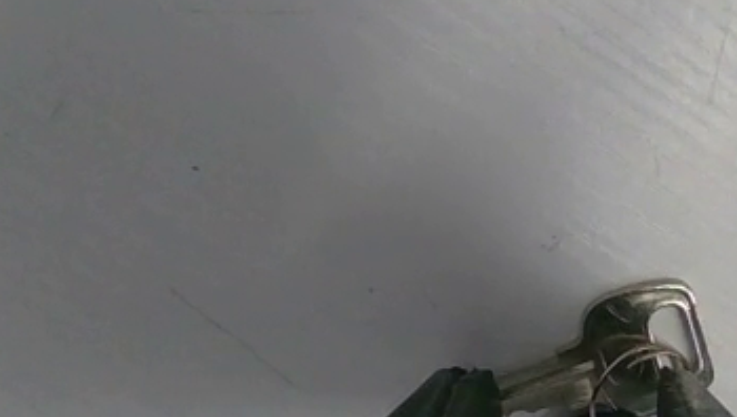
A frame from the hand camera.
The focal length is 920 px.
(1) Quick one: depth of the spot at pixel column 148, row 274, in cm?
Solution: 14.8 centimetres
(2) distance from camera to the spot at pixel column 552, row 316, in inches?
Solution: 5.8 inches
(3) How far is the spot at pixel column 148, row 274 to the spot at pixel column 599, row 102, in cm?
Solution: 7.3 centimetres
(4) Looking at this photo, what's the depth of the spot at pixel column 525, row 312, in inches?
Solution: 5.8 inches
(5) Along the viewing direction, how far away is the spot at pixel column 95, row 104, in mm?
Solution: 138 millimetres
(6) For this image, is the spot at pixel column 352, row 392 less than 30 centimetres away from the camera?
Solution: yes
